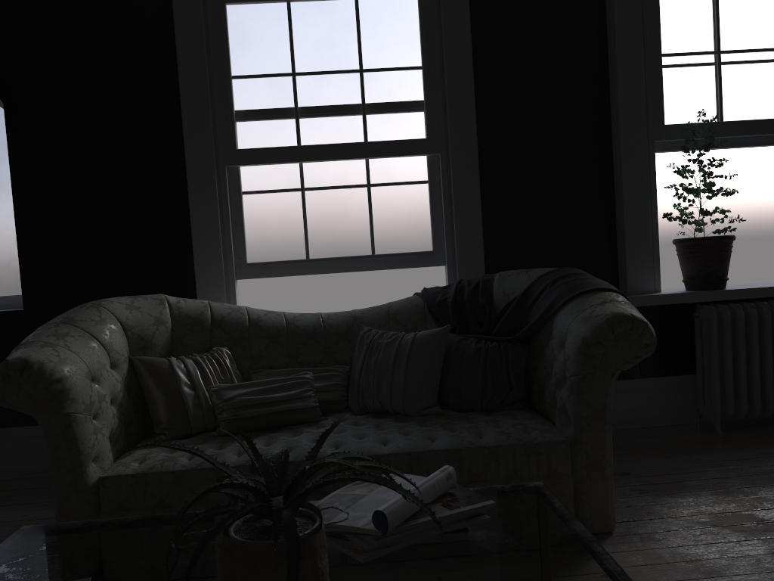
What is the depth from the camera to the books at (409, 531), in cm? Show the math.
Opposite edges: (334, 546), (488, 518)
Physical span across the view ≈ 37.3 cm
Apparent span = √((488 − 334)² + (546 − 518)²) = 157 px
Focal length ≈ 670 px
Depth = focal length × physical span / apparent span = 670 × 37.3 / 157 = 159.2 cm
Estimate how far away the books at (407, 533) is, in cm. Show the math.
Opposite edges: (334, 546), (487, 515)
Physical span across the view ≈ 37.2 cm
Apparent span = √((487 − 334)² + (546 − 515)²) = 156 px
Depth = focal length × physical span / apparent span = 670 × 37.2 / 156 = 159.8 cm
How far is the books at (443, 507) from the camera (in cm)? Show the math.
Opposite edges: (376, 539), (474, 493)
Physical span across the view ≈ 25.7 cm
Apparent span = √((474 − 376)² + (539 − 493)²) = 108 px
Depth = focal length × physical span / apparent span = 670 × 25.7 / 108 = 159.4 cm
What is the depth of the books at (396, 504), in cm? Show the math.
Opposite edges: (324, 516), (457, 480)
Physical span across the view ≈ 32.2 cm
Apparent span = √((457 − 324)² + (516 − 480)²) = 138 px
Depth = focal length × physical span / apparent span = 670 × 32.2 / 138 = 156.3 cm
